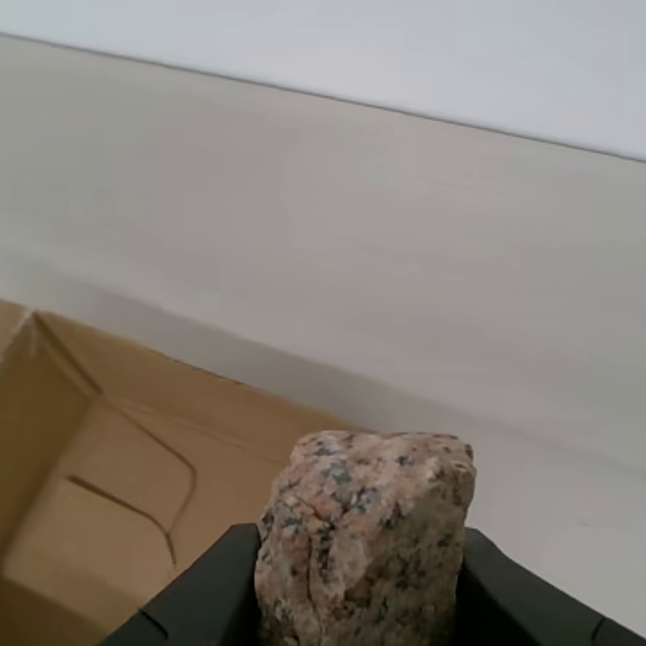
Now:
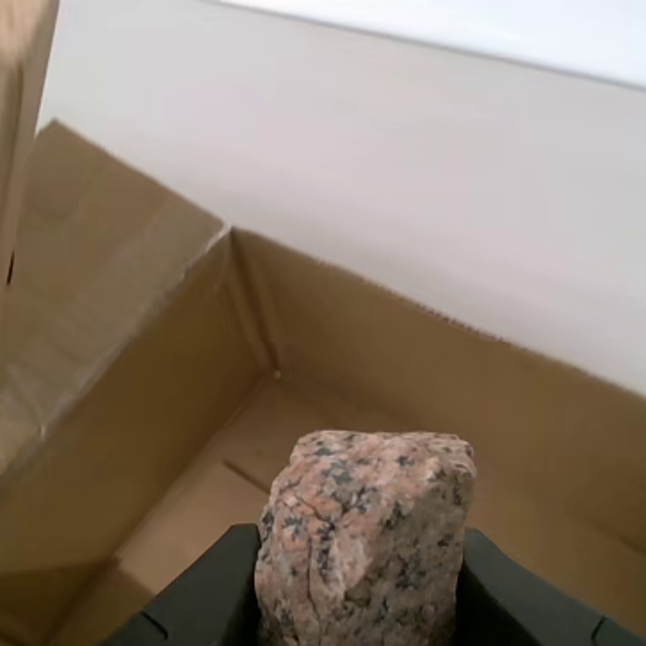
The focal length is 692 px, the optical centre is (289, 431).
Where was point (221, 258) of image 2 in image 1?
[30, 335]
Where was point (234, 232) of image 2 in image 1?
[35, 314]
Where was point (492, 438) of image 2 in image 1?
[258, 434]
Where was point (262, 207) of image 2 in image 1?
[73, 246]
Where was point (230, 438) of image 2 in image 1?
[72, 457]
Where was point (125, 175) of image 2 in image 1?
out of view
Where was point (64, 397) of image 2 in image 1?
out of view
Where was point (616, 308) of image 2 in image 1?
[355, 307]
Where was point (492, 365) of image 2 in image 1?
[235, 394]
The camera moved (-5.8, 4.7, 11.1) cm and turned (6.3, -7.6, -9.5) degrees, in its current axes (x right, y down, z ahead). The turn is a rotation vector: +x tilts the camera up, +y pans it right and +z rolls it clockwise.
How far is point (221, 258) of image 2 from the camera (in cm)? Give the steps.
Same point in image 1: (30, 335)
Lens distortion: small
Corrected for the turn = (30, 335) rotated by (-6.3, 7.6, 9.5) degrees = (144, 382)
Shift in y = 382 - 258 = 124 px
Pixels from centre = 382 - 431 = -49 px
Depth = (focal length * move down - pixels from centre * move ahead) / shift = (692 * 4.7 - (-49) * 11.1) / 124 = (3252.4 - (-543.9)) / 124 = 3796.3 / 124 = 30.6 cm
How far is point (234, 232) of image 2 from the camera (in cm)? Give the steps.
Same point in image 1: (35, 314)
Lens distortion: small
Corrected for the turn = (35, 314) rotated by (-6.3, 7.6, 9.5) degrees = (153, 363)
Shift in y = 363 - 232 = 131 px
Pixels from centre = 363 - 431 = -68 px
Depth = (focal length * move down - pixels from centre * move ahead) / shift = (692 * 4.7 - (-68) * 11.1) / 131 = (3252.4 - (-754.8)) / 131 = 4007.2 / 131 = 30.6 cm
